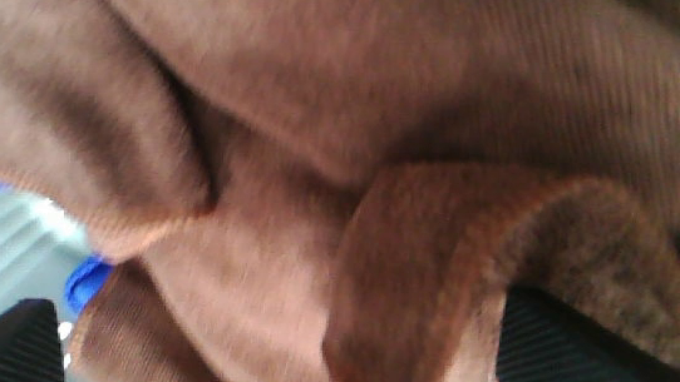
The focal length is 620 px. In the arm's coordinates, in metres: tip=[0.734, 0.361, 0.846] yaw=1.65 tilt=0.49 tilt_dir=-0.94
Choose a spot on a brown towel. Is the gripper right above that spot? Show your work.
Brown towel: pixel (290, 154)
Going straight down, the gripper lands at: (326, 246)
Gap right in the picture: about -0.012 m
Gap up in the picture: about 0.019 m
Picture right, in the arm's axes = (cos(yaw), sin(yaw)) = (cos(1.65), sin(1.65)) = (-0.079, 0.997)
Picture up, in the arm's axes = (-sin(yaw), cos(yaw)) = (-0.997, -0.079)
Move = gap right * picture right + gap up * picture up = -0.012 * (-0.079, 0.997) + 0.019 * (-0.997, -0.079) = (-0.018, -0.013) m
Goal = tip + move = (0.734, 0.361) + (-0.018, -0.013) = (0.716, 0.348) m
Length of the move = sqrt((-0.018)^2 + (-0.013)^2) = 0.022 m
Lined up (within 0.02 m)? 0.022 >= 0.02, so no
